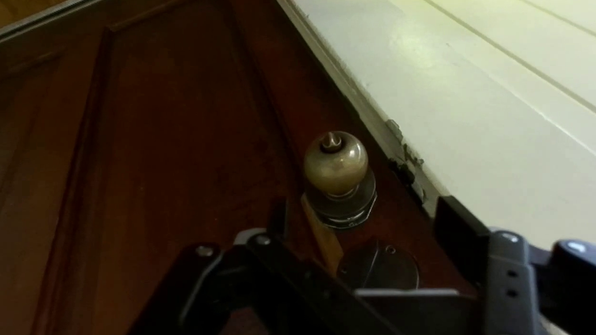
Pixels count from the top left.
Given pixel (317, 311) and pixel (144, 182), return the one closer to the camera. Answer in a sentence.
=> Pretty sure it's pixel (317, 311).
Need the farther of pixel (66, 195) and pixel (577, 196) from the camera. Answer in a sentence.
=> Pixel (66, 195) is deeper.
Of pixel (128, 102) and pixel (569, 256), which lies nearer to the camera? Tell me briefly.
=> pixel (569, 256)
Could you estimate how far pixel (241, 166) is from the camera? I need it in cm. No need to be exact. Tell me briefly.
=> 42 centimetres, roughly.
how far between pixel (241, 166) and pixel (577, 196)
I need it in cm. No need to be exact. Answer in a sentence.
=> I'd say 32 centimetres.
